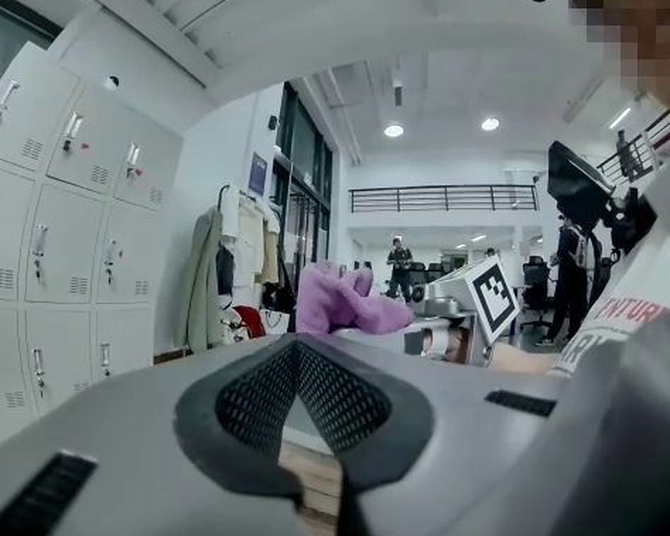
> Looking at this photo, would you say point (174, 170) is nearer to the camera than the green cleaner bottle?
no green cleaner bottle in this image
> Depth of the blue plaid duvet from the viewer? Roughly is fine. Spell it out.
not in frame
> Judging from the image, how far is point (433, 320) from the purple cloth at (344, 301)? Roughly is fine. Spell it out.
nine centimetres
